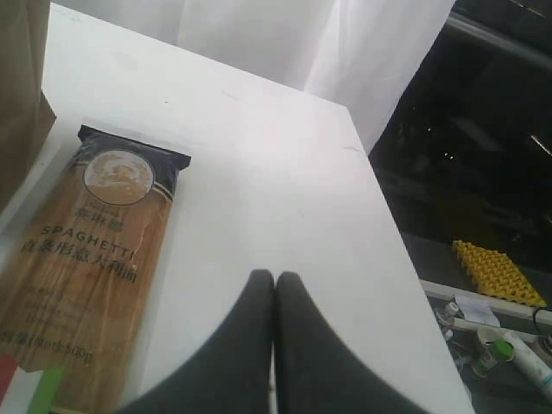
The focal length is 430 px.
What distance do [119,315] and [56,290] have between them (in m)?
0.038

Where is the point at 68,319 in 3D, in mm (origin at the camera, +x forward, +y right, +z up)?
(245, -116, -63)

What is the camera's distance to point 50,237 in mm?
284

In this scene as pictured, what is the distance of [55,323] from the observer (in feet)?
0.786

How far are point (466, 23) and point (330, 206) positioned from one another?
51.96 inches

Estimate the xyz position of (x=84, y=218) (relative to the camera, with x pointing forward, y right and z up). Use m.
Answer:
(0.307, -0.136, -0.008)

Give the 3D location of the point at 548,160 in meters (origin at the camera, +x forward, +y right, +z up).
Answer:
(2.072, 1.306, 0.225)

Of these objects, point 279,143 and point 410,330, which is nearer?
point 410,330

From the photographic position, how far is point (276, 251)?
388 millimetres

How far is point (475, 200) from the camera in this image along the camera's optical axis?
7.243ft

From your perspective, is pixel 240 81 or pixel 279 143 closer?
pixel 279 143

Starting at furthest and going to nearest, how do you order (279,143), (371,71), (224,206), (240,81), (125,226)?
(371,71)
(240,81)
(279,143)
(224,206)
(125,226)

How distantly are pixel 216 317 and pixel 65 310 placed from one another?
0.331ft

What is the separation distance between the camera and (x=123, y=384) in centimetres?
24.6

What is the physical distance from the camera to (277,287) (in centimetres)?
10.5

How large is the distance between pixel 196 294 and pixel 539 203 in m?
2.318

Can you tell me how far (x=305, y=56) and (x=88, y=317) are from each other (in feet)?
2.269

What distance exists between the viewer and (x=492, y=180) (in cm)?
213.4

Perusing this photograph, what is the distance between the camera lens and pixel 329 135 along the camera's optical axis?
2.092 feet

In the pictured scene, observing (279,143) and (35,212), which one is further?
(279,143)

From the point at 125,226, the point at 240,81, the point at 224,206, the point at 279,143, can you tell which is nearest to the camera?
the point at 125,226

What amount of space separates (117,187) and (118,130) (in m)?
0.138

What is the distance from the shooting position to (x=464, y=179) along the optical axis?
2.138m
